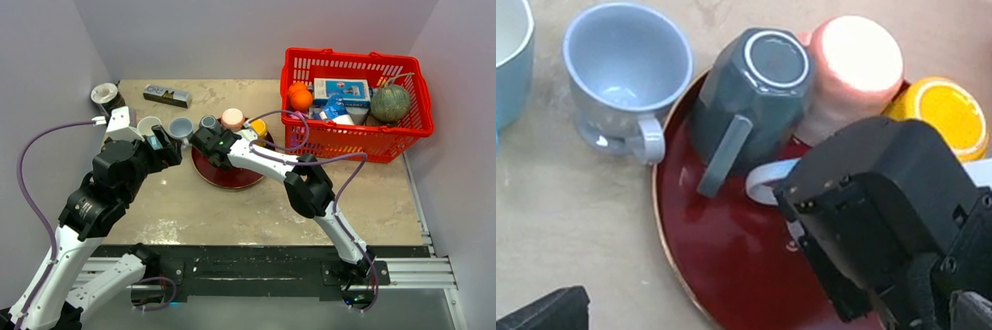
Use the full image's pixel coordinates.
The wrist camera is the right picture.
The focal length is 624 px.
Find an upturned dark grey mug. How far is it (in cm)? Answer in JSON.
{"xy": [759, 85], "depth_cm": 42.4}
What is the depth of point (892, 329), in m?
0.282
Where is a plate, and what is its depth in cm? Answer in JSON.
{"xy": [745, 279], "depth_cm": 48.8}
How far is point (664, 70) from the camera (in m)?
0.451
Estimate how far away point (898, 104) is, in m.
0.512
